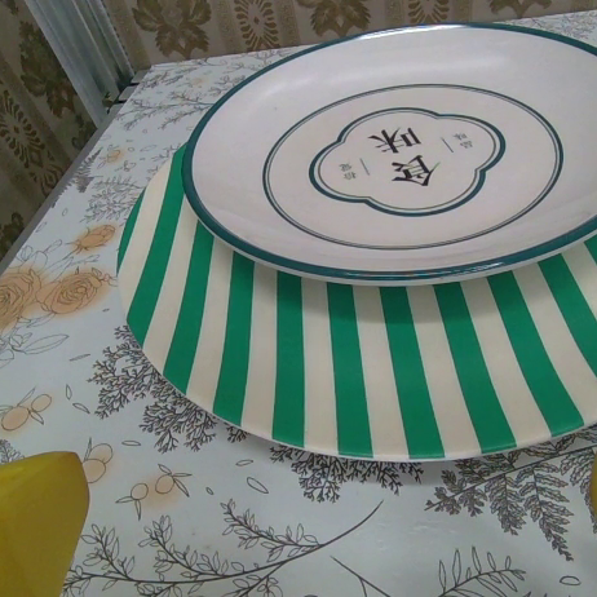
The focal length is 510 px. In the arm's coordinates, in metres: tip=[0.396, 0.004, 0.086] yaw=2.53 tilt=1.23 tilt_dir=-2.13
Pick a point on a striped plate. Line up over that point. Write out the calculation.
Striped plate: pixel (511, 358)
Where the gripper would land: (373, 576)
Error right in the picture ≈ 0.050 m
Error up in the picture ≈ 0.054 m
Picture right, in the arm's axes = (cos(yaw), sin(yaw)) = (cos(2.53), sin(2.53)) = (-0.819, 0.574)
Picture up, in the arm's axes = (-sin(yaw), cos(yaw)) = (-0.574, -0.819)
Move = error right × picture right + error up × picture up = 0.050 × (-0.819, 0.574) + 0.054 × (-0.574, -0.819) = (-0.072, -0.016) m
Target = tip + move = (0.396, 0.004) + (-0.072, -0.016) = (0.324, -0.012) m
Distance to move = √((-0.072)² + (-0.016)²) = 0.074 m
Already lined up (within 0.02 m)? 0.074 ≥ 0.02, so no
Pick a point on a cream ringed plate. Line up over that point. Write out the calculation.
Cream ringed plate: pixel (425, 154)
Where the gripper would land: (373, 576)
Error right in the picture ≈ 0.040 m
Error up in the picture ≈ 0.164 m
Picture right, in the arm's axes = (cos(yaw), sin(yaw)) = (cos(2.53), sin(2.53)) = (-0.819, 0.574)
Picture up, in the arm's axes = (-sin(yaw), cos(yaw)) = (-0.574, -0.819)
Move = error right × picture right + error up × picture up = 0.040 × (-0.819, 0.574) + 0.164 × (-0.574, -0.819) = (-0.127, -0.111) m
Target = tip + move = (0.396, 0.004) + (-0.127, -0.111) = (0.269, -0.107) m
Distance to move = √((-0.127)² + (-0.111)²) = 0.169 m
Already lined up (within 0.02 m)? 0.169 ≥ 0.02, so no
